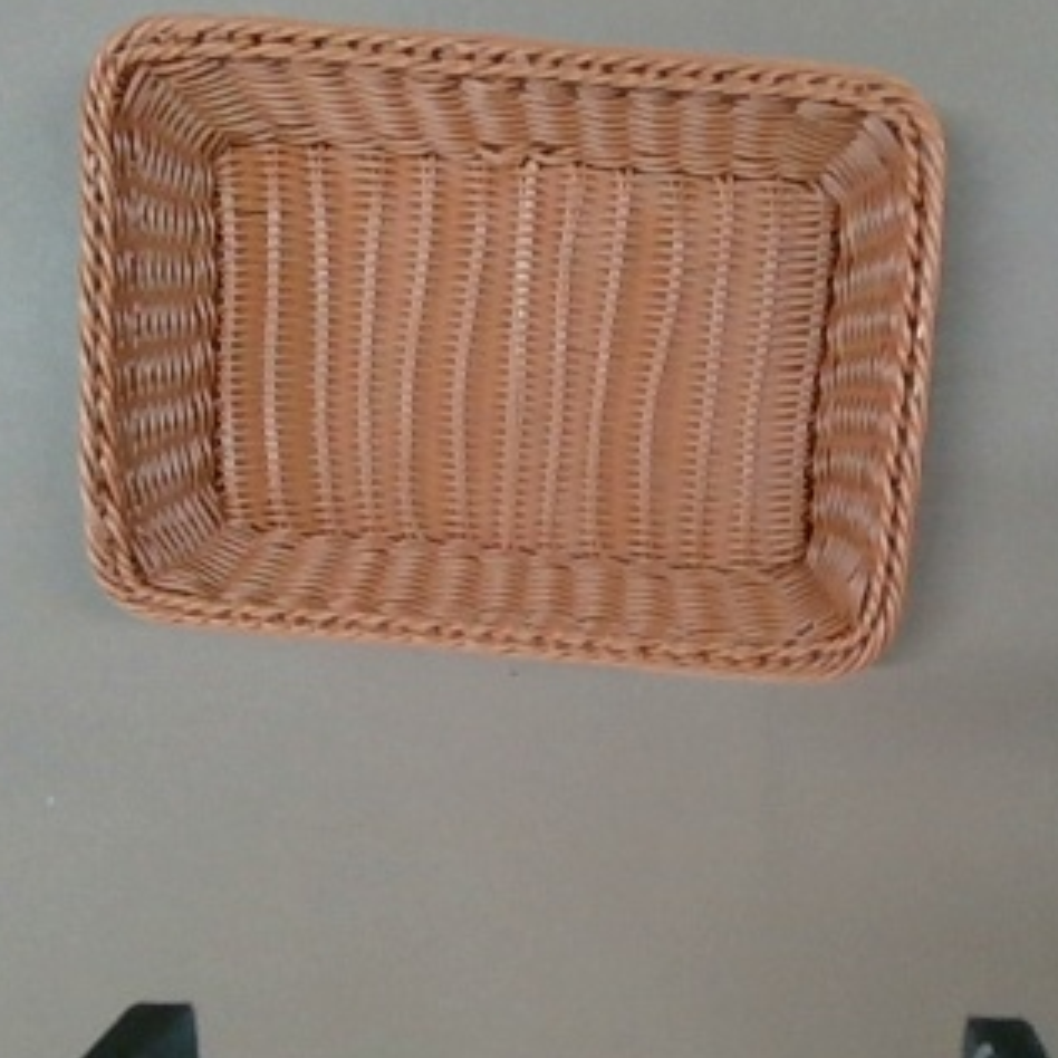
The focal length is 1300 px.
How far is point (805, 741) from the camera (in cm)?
61.6
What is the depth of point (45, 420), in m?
0.599
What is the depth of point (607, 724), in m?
0.617
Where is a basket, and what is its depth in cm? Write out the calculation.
Location: (493, 346)
Endpoints: (84, 312), (925, 381)
Size in pixels = sqrt((925 - 84)^2 + (381 - 312)^2) = 844 px
True size: about 34.7 cm
Depth = focal length * true size / size in pixels = 1300 * 34.7 / 844 = 53.4 cm
